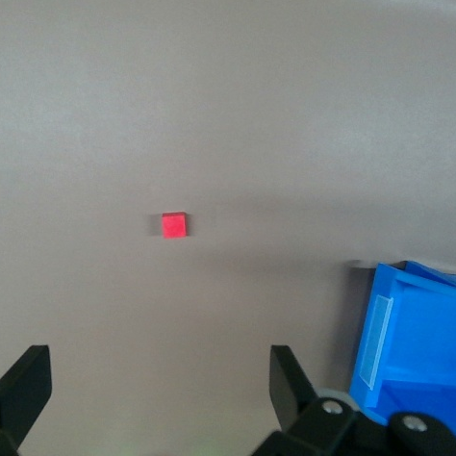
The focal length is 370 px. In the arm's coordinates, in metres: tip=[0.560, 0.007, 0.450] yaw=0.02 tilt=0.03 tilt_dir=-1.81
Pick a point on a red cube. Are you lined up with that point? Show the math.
Red cube: at (174, 220)
Where the gripper would land: (180, 238)
Error right in the image: about -0.008 m
Error up in the image: about 0.028 m
Image right, in the arm's axes = (cos(yaw), sin(yaw)) = (cos(0.02), sin(0.02)) = (1.000, 0.020)
Image up, in the arm's axes = (-sin(yaw), cos(yaw)) = (-0.020, 1.000)
Move = error right * image right + error up * image up = -0.008 * (1.000, 0.020) + 0.028 * (-0.020, 1.000) = (-0.009, 0.028) m
New position = tip + move = (0.560, 0.007) + (-0.009, 0.028) = (0.551, 0.035) m
Distance to move = sqrt((-0.009)^2 + 0.028^2) = 0.029 m
Lined up (within 0.02 m)? 0.029 >= 0.02, so no
